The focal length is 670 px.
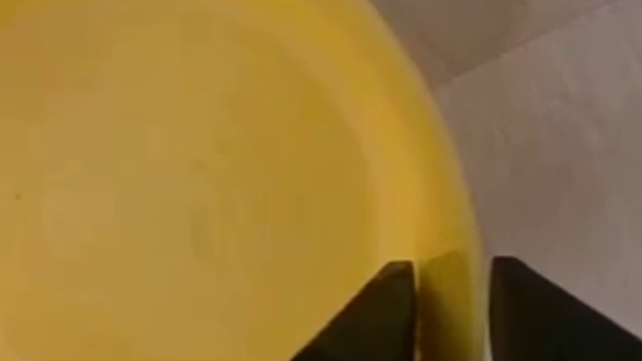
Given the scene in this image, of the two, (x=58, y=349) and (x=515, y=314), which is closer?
(x=515, y=314)

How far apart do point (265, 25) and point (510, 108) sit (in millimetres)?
44

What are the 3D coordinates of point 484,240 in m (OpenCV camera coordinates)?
(0.030, 0.011, 0.119)

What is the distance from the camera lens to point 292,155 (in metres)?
0.116

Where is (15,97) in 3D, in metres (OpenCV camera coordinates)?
(-0.054, -0.015, 0.123)

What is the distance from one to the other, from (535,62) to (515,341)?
5.0 centimetres

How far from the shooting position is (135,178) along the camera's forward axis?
12.3 centimetres

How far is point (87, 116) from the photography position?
0.122m

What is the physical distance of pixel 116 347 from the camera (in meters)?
0.129

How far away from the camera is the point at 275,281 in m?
0.121

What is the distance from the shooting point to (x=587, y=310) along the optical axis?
0.080m

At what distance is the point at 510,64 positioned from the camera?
112 millimetres

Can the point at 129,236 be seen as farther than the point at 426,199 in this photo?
Yes

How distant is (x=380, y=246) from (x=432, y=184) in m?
0.019

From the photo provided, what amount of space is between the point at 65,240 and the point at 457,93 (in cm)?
7.7

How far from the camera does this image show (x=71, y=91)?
12.1 cm

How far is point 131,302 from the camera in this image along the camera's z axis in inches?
5.01

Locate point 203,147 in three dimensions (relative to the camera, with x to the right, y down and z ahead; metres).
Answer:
(-0.020, -0.006, 0.119)

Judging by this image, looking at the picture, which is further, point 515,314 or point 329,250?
point 329,250

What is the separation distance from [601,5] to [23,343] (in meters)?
0.123
